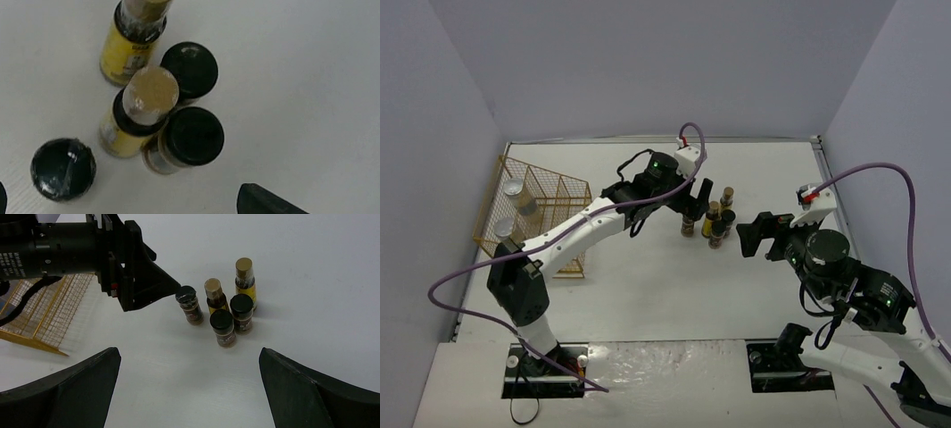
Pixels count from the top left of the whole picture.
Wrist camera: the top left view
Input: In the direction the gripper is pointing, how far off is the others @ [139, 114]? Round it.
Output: 0.07 m.
